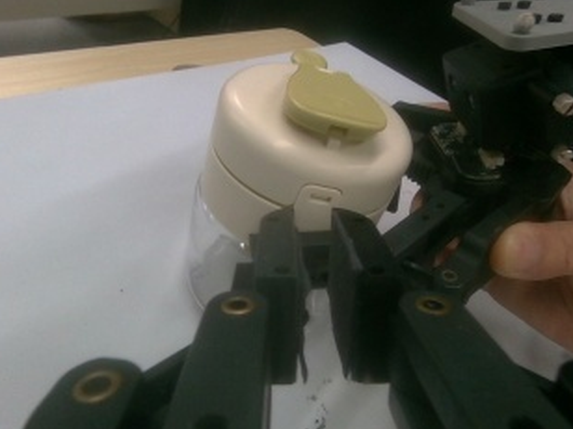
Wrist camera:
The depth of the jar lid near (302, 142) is 13.4 cm.
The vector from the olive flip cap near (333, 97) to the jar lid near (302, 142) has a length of 2.0 cm.
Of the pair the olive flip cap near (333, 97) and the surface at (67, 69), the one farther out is the surface at (67, 69).
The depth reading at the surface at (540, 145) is 14.0 cm.
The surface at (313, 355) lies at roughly 21.0 cm from the camera.
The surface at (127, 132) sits 30.1 cm from the camera.
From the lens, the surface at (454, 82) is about 16.2 cm away.
